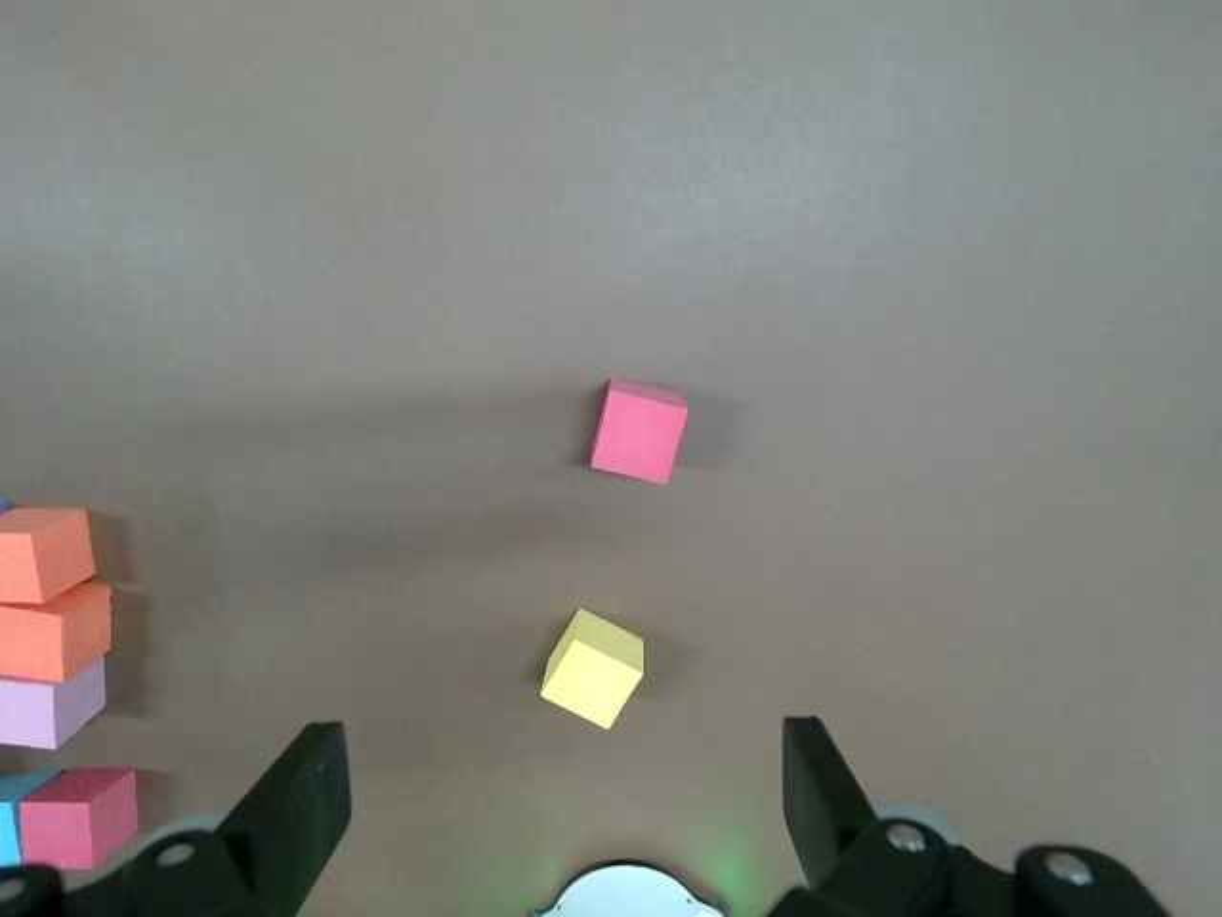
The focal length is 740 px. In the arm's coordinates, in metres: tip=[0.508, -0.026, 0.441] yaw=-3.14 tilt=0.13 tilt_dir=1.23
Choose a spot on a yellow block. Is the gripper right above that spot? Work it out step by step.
Yellow block: at (596, 667)
Going straight down, the gripper lands at: (618, 419)
Error right in the picture ≈ -0.018 m
Error up in the picture ≈ -0.201 m
Picture right, in the arm's axes = (cos(yaw), sin(yaw)) = (cos(-3.14), sin(-3.14)) = (-1.000, -0.002)
Picture up, in the arm's axes = (-sin(yaw), cos(yaw)) = (0.002, -1.000)
Move = error right · picture right + error up · picture up = -0.018 · (-1.000, -0.002) + (-0.201) · (0.002, -1.000) = (0.018, 0.201) m
Target = tip + move = (0.508, -0.026) + (0.018, 0.201) = (0.526, 0.175) m
Distance to move = √(0.018² + 0.201²) = 0.202 m
Lined up (within 0.02 m)? 0.202 ≥ 0.02, so no
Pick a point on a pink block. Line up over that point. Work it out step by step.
Pink block: at (642, 421)
Going straight down, the gripper lands at: (618, 419)
Error right in the picture ≈ 0.018 m
Error up in the picture ≈ -0.002 m
Picture right, in the arm's axes = (cos(yaw), sin(yaw)) = (cos(-3.14), sin(-3.14)) = (-1.000, -0.002)
Picture up, in the arm's axes = (-sin(yaw), cos(yaw)) = (0.002, -1.000)
Move = error right · picture right + error up · picture up = 0.018 · (-1.000, -0.002) + (-0.002) · (0.002, -1.000) = (-0.018, 0.002) m
Target = tip + move = (0.508, -0.026) + (-0.018, 0.002) = (0.490, -0.024) m
Distance to move = √((-0.018)² + 0.002²) = 0.018 m
Lined up before moving (within 0.02 m)? 0.018 < 0.02, so yes
